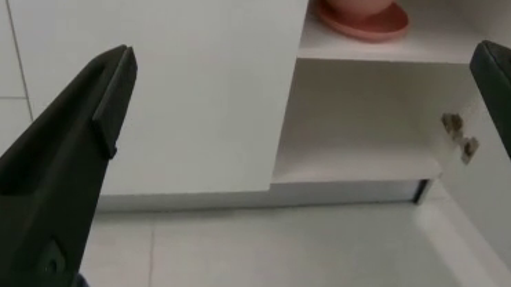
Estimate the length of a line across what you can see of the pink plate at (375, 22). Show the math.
Actual span ≈ 14.8 cm
Opposite edges: (319, 19), (407, 24)
Span in pixels = sqrt((407 - 319)^2 + (24 - 19)^2) = 88 px
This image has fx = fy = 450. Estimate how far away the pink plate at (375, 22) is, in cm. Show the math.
Distance from the camera = focal length * actual span / span in pixels = 450 * 14.8 / 88 = 75.7 cm
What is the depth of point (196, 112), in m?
0.687
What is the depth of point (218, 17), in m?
0.602
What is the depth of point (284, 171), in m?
0.840
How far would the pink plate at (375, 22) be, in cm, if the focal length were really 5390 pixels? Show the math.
Distance from the camera = focal length * actual span / span in pixels = 5390 * 14.8 / 88 = 906.5 cm
